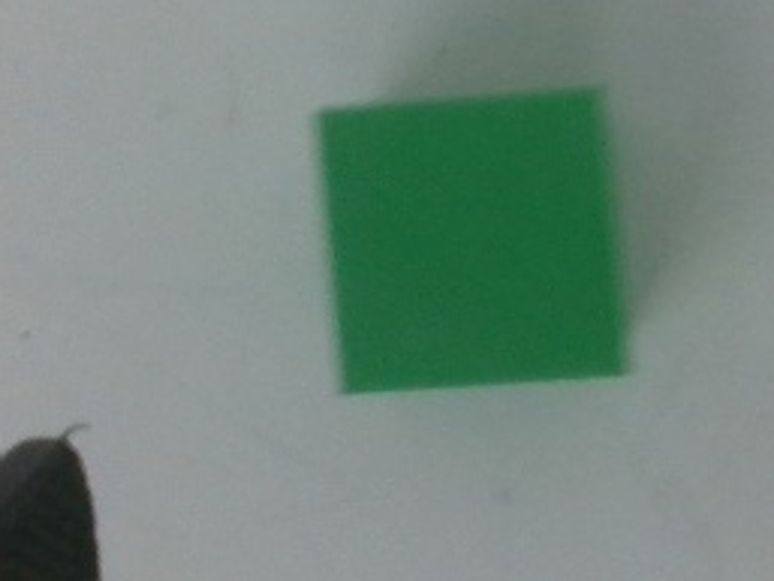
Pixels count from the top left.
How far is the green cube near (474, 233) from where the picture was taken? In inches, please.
About 8.8 in from the camera.
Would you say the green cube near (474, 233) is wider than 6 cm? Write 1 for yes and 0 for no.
0
